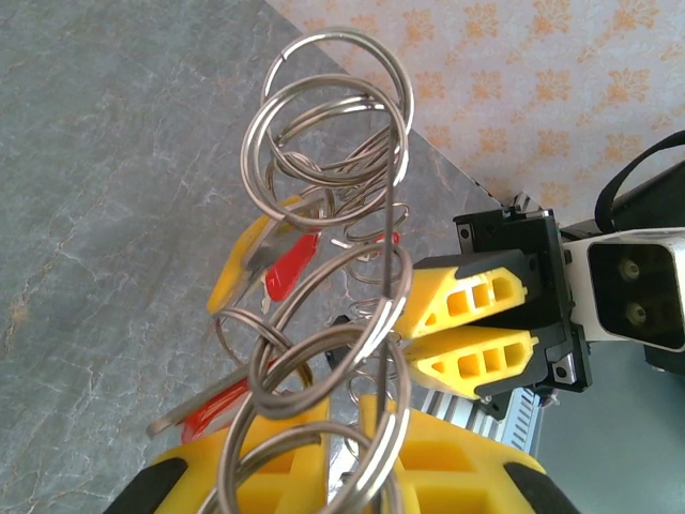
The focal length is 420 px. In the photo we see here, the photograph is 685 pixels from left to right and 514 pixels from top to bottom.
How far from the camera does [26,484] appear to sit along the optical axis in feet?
0.981

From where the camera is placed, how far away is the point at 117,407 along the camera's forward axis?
34.3cm

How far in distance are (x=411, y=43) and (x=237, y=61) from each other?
11.17 inches

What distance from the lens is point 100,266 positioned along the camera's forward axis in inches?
15.19

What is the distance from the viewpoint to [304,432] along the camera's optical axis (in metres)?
0.071

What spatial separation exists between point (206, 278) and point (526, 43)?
548 millimetres

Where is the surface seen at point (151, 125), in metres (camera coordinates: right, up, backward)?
(-0.212, 0.150, -0.476)

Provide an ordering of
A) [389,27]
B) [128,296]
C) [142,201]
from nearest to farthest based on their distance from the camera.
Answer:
[128,296], [142,201], [389,27]

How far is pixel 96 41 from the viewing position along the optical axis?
495mm

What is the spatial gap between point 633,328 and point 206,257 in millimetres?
369

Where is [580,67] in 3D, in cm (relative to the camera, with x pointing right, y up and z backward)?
(34.1, 26.6, -58.5)

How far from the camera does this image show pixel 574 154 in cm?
66.4

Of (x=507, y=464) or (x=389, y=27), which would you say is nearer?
(x=507, y=464)

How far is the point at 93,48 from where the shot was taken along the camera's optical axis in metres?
0.488

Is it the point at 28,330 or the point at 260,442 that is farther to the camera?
the point at 28,330

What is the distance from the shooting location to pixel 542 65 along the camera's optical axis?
60.6cm

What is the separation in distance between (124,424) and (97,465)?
0.107 ft

